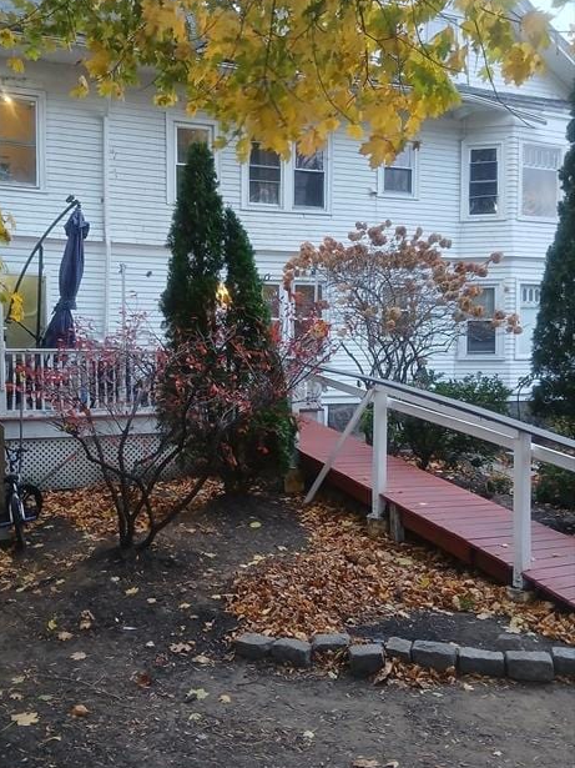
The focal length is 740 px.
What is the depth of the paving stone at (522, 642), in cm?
484.8
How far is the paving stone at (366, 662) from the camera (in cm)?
453.5
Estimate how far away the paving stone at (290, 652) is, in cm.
466.8
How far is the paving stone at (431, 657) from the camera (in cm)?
457.0
